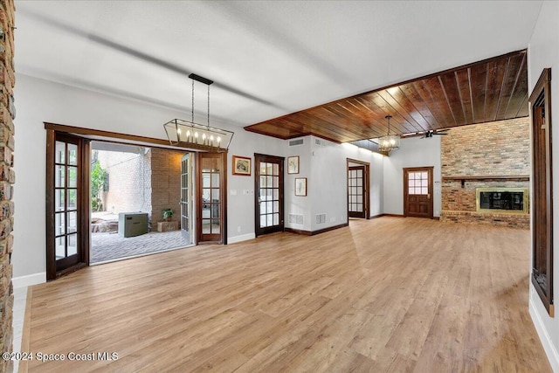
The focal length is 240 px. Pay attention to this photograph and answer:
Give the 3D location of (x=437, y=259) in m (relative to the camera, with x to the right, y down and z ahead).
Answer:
(2.65, 1.24, 4.09)

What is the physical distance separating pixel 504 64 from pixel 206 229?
5449mm

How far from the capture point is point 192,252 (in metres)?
4.68

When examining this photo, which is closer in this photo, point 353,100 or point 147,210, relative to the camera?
point 353,100

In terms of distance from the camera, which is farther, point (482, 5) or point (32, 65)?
point (32, 65)

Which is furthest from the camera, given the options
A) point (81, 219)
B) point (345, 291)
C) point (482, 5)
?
point (81, 219)

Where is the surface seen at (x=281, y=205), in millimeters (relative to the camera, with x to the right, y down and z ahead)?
(60, 532, 6719)

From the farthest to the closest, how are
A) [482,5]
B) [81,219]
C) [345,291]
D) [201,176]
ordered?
[201,176] > [81,219] > [345,291] > [482,5]

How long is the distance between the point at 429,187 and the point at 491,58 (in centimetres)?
754

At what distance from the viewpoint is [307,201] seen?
6297 millimetres

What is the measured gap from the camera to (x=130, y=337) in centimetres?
201

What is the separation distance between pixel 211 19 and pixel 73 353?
114 inches

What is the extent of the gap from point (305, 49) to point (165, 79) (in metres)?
1.92

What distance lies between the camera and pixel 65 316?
2340 millimetres

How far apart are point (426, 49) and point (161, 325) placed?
374 centimetres

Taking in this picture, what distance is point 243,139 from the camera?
5.75 metres

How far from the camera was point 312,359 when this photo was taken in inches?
68.2

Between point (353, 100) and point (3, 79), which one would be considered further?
point (353, 100)

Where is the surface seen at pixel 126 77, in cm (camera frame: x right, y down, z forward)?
(-202, -144, 319)

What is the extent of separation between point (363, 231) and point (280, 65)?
17.0 ft

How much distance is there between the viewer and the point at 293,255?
172 inches

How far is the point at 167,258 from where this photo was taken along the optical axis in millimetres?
4285

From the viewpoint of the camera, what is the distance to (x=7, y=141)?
1.07 m
